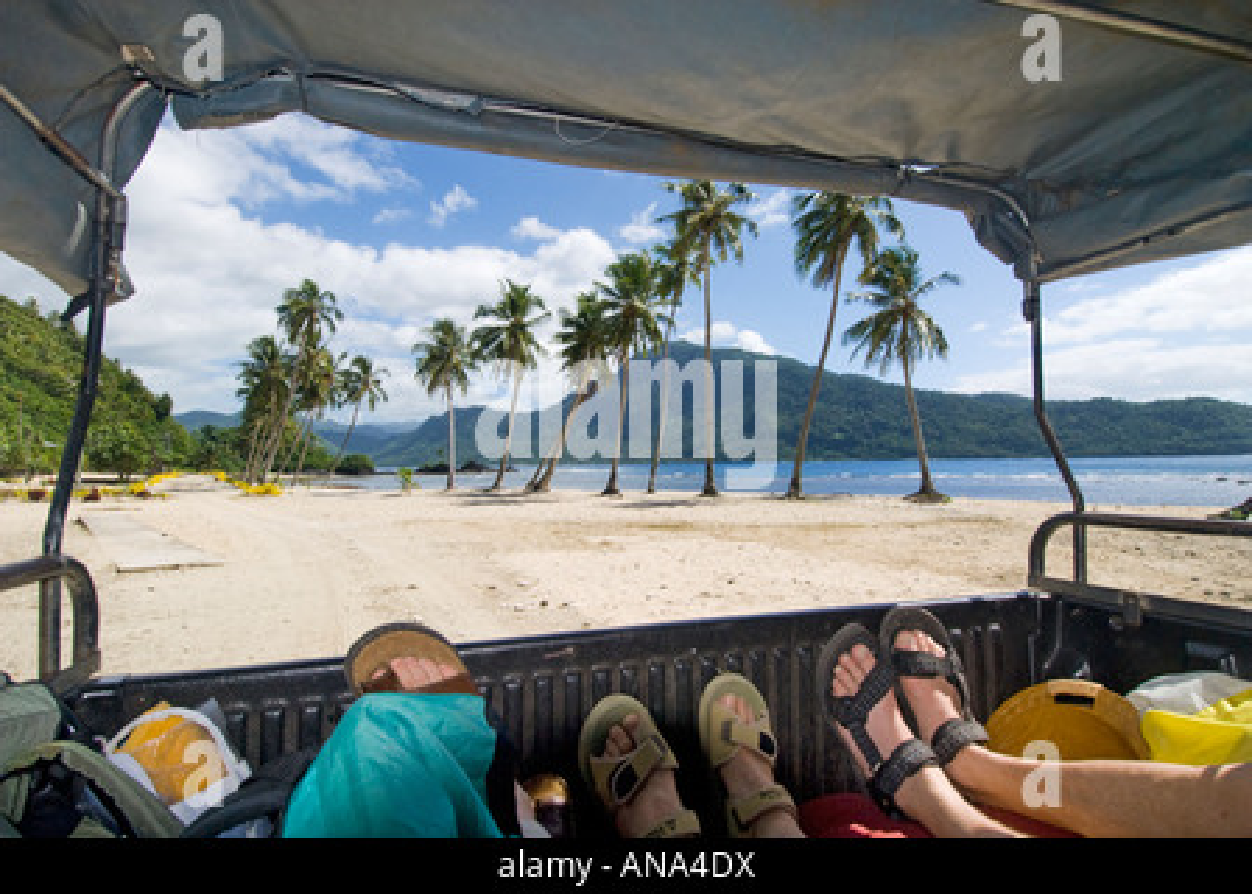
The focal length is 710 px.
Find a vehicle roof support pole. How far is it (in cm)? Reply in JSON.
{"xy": [93, 339], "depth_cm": 87.3}
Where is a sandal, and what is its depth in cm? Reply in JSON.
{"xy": [859, 719], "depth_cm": 95.4}
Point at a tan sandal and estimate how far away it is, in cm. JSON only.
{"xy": [733, 741], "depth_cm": 92.3}
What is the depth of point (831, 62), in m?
0.847
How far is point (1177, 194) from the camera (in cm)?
98.3
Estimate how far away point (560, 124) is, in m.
0.963
